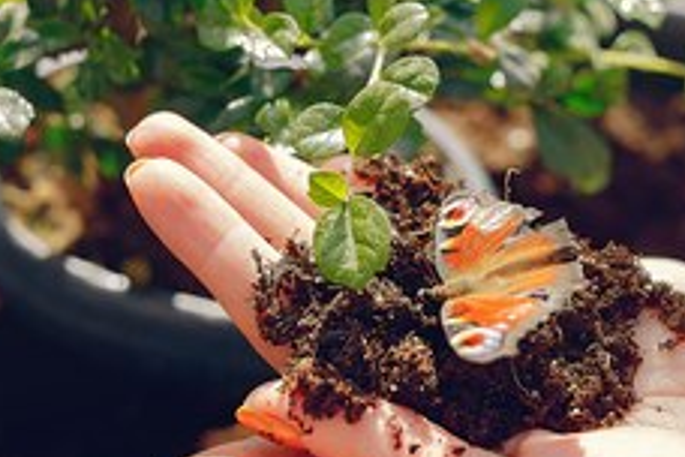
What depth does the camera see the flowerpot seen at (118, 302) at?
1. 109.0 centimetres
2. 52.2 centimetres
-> 2
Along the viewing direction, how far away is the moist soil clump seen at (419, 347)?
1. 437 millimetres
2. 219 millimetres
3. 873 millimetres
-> 1
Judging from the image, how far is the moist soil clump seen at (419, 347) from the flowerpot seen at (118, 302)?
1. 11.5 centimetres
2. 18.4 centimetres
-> 1
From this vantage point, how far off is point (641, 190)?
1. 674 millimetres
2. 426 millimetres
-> 1
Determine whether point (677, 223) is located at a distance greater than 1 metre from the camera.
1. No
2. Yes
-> 1
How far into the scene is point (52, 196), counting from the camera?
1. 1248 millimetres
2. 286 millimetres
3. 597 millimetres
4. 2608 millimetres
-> 3
